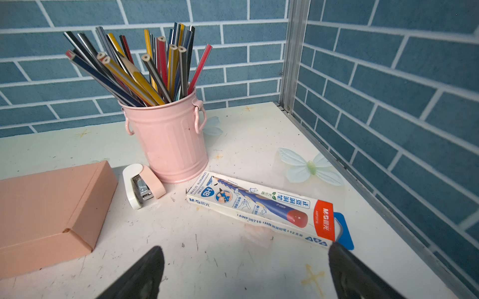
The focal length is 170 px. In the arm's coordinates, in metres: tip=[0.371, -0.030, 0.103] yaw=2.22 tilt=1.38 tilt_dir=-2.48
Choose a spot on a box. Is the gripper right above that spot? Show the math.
Box: pixel (54, 204)
Going straight down, the gripper lands: below the picture
Gap right in the picture: about -0.210 m
Gap up in the picture: about 0.075 m
Picture right, in the arm's axes = (cos(yaw), sin(yaw)) = (cos(2.22), sin(2.22)) = (-0.605, 0.797)
Picture up, in the arm's axes = (-sin(yaw), cos(yaw)) = (-0.797, -0.605)
Move = gap right * picture right + gap up * picture up = -0.210 * (-0.605, 0.797) + 0.075 * (-0.797, -0.605) = (0.067, -0.213) m
Target = tip + move = (0.371, -0.030) + (0.067, -0.213) = (0.438, -0.243) m
Length of the move = sqrt(0.067^2 + (-0.213)^2) = 0.223 m
Lined up (within 0.02 m)? 0.223 >= 0.02, so no
